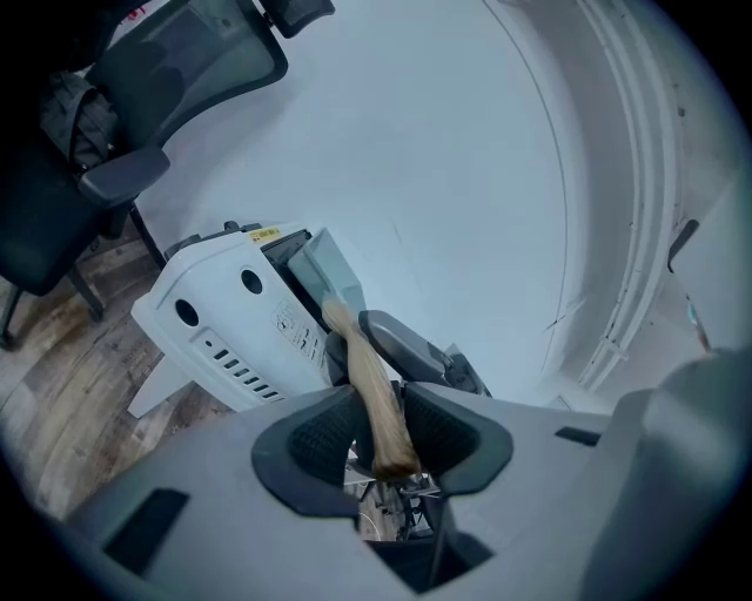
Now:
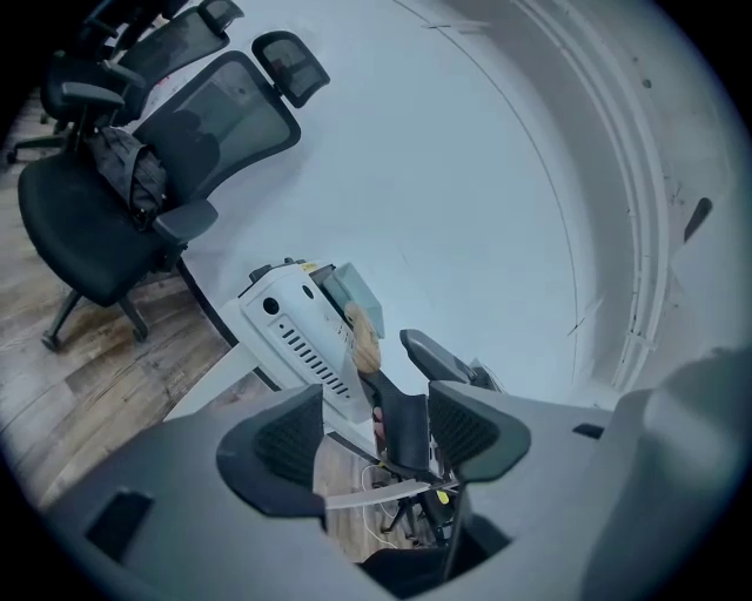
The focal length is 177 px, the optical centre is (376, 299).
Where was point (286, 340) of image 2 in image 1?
[220, 363]
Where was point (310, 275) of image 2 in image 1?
[264, 249]
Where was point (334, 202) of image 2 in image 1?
[318, 153]
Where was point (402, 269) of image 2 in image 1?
[390, 242]
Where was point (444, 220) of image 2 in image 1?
[446, 192]
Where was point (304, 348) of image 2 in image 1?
[248, 373]
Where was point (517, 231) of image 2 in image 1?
[519, 220]
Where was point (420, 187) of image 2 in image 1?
[424, 150]
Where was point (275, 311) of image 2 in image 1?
[194, 322]
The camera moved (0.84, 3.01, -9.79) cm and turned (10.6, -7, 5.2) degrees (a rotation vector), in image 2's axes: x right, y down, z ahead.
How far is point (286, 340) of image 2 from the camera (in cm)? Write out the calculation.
In image 1: (220, 363)
Lens distortion: too large to triangulate
Depth by eye ≈ 21.4 cm
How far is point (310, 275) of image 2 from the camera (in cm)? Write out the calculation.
In image 1: (264, 249)
Lens distortion: too large to triangulate
Depth by eye ≈ 29.8 cm
